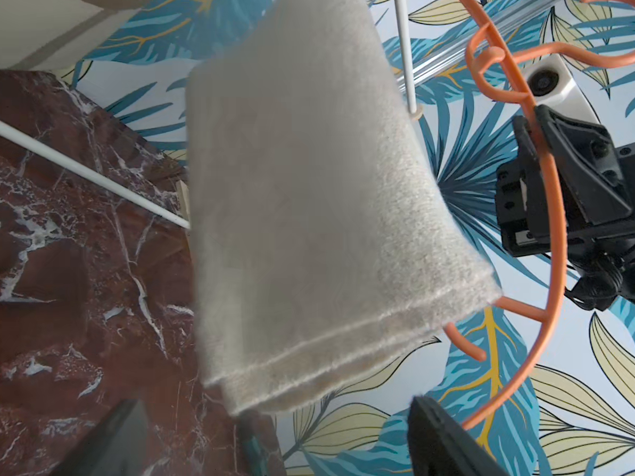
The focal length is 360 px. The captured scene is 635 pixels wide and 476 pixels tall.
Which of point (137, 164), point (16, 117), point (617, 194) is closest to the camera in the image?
point (617, 194)

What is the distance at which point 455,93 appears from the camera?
0.814 m

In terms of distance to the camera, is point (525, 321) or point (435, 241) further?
point (525, 321)

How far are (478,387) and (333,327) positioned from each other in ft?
1.890

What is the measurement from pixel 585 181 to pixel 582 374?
1.760 ft

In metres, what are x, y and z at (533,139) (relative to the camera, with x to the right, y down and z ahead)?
(0.128, -0.057, 0.230)

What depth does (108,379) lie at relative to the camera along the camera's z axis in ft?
1.219

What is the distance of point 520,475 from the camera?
63.7cm

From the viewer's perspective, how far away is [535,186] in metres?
0.250

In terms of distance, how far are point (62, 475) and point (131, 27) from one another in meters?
0.583

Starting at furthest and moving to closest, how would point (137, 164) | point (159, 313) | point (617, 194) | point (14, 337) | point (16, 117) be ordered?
point (137, 164)
point (159, 313)
point (16, 117)
point (14, 337)
point (617, 194)

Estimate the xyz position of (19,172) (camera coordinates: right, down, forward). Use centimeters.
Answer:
(-33.2, -6.8, 35.4)

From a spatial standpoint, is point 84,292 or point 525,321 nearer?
point 84,292

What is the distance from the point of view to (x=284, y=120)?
242 mm

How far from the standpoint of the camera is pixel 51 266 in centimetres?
35.1

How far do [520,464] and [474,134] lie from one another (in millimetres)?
555

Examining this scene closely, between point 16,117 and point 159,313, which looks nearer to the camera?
point 16,117

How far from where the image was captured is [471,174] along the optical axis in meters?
0.760

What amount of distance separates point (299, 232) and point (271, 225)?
0.78 inches

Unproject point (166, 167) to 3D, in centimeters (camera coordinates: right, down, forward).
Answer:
(-31.0, -13.6, 68.9)

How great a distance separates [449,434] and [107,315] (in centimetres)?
42.4

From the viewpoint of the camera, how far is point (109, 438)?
0.075 m

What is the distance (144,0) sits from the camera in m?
0.321
